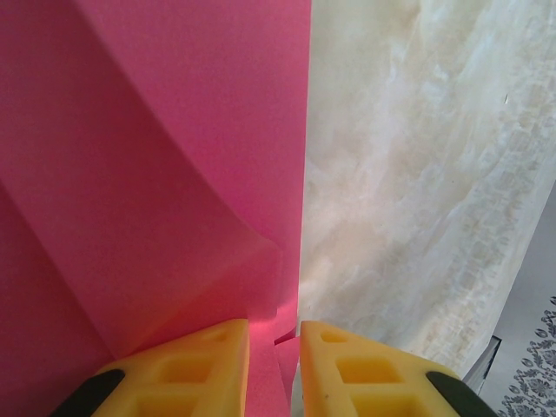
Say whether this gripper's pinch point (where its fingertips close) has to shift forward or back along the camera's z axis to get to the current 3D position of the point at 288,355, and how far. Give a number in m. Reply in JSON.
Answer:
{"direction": "forward", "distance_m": 0.023}

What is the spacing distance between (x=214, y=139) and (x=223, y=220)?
1.8cm

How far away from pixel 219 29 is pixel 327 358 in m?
0.067

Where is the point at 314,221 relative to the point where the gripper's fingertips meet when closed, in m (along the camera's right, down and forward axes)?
(0.012, -0.031, 0.008)

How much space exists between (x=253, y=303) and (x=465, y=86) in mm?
124

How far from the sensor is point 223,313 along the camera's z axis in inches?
3.40

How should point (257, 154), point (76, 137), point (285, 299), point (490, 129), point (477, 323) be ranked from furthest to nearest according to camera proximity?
point (477, 323) > point (490, 129) > point (285, 299) > point (257, 154) > point (76, 137)

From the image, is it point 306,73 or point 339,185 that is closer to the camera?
point 306,73

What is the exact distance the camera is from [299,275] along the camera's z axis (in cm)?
10.6

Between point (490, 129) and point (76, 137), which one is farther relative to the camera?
point (490, 129)

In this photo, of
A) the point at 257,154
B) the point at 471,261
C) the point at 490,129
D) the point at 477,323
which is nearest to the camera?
the point at 257,154

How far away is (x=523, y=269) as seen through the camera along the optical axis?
500 mm

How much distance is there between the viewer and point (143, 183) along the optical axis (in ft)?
0.205

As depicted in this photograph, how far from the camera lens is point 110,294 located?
6.5 cm

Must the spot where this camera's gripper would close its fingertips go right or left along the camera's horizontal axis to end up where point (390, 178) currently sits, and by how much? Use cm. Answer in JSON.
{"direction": "right", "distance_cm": 4.2}

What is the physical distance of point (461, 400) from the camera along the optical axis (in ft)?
0.180

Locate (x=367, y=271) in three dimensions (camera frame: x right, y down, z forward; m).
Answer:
(0.038, 0.024, 0.138)

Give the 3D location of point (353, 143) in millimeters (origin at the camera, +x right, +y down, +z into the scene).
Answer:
(24, -20, 102)

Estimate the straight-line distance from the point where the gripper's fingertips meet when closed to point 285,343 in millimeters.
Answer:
21

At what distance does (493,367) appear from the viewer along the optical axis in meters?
0.572

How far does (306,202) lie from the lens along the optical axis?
9.6 centimetres

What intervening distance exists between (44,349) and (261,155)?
0.187ft

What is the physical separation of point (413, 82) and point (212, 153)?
0.079 meters

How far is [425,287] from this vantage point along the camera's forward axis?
194mm

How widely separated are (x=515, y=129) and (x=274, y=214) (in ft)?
0.661

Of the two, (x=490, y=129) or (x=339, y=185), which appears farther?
(x=490, y=129)

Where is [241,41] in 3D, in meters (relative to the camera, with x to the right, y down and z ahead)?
(-0.006, -0.033, 0.066)
